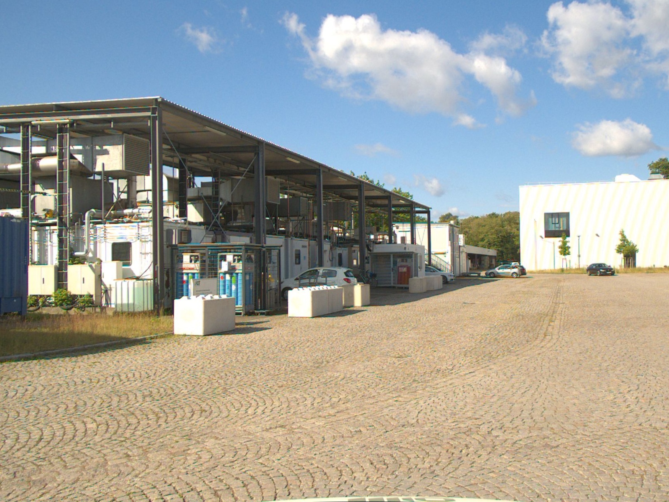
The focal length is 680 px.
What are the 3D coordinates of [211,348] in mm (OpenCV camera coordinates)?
(-2453, 1863, 13641)

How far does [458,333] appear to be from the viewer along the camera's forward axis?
1651cm

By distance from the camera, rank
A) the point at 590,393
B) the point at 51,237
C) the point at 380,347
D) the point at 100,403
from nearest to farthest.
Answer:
the point at 590,393 < the point at 100,403 < the point at 380,347 < the point at 51,237

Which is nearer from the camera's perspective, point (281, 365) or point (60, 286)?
point (281, 365)

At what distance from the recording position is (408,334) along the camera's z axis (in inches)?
656

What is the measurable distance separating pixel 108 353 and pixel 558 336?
9570 millimetres

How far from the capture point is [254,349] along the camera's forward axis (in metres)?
13.4

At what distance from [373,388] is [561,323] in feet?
36.6

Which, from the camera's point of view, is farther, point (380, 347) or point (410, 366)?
point (380, 347)

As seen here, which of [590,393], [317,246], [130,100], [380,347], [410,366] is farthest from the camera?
[317,246]

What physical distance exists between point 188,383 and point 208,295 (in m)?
7.63

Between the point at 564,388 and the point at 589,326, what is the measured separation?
9.17 metres

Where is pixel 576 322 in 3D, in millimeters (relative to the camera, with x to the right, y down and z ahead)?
(6685, 1886, 18349)

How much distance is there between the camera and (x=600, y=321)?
18.4 m

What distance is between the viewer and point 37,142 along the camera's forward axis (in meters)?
25.2

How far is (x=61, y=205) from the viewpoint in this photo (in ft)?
79.5

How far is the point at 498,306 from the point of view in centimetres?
2689

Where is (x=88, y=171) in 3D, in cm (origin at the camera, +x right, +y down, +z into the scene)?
(-901, -277, 2516)

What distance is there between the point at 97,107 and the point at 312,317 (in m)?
10.6

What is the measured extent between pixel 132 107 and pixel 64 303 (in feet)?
22.6

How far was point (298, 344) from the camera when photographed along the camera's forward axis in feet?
46.9

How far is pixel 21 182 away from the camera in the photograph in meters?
26.7

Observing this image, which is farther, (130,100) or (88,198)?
(88,198)
